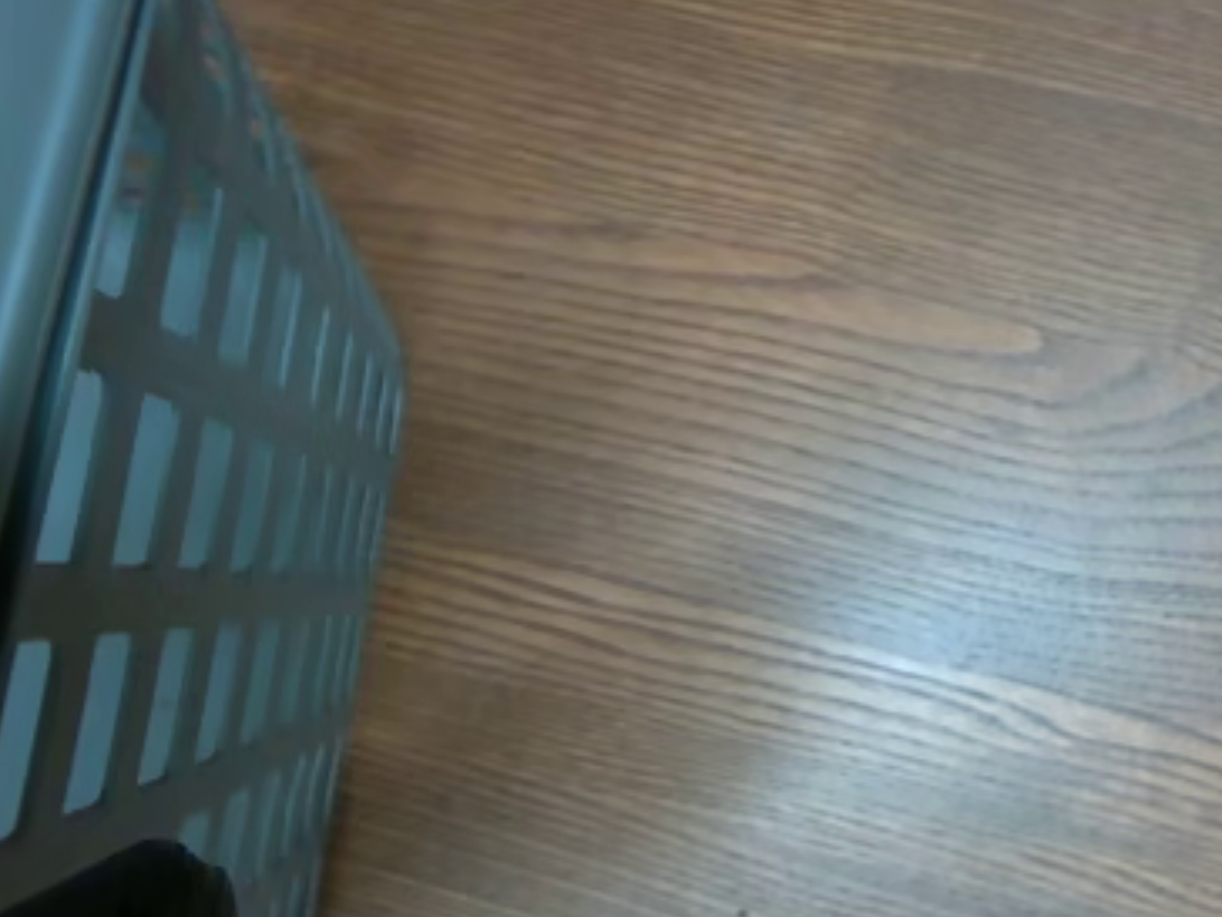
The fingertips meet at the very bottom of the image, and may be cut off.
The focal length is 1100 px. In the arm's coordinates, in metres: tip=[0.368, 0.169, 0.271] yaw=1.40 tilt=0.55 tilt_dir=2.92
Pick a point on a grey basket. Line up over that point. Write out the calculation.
Grey basket: pixel (31, 351)
Spot straight below the gripper: (710, 704)
Offset right in the image ≈ -0.069 m
Offset up in the image ≈ 0.050 m
Image right, in the arm's axes = (cos(yaw), sin(yaw)) = (cos(1.40), sin(1.40)) = (0.170, 0.985)
Image up, in the arm's axes = (-sin(yaw), cos(yaw)) = (-0.985, 0.170)
Move = offset right × image right + offset up × image up = -0.069 × (0.170, 0.985) + 0.050 × (-0.985, 0.170) = (-0.061, -0.059) m
New position = tip + move = (0.368, 0.169) + (-0.061, -0.059) = (0.307, 0.110) m
Length of the move = √((-0.061)² + (-0.059)²) = 0.085 m
Lined up to begin with (within 0.02 m)? 0.085 ≥ 0.02, so no
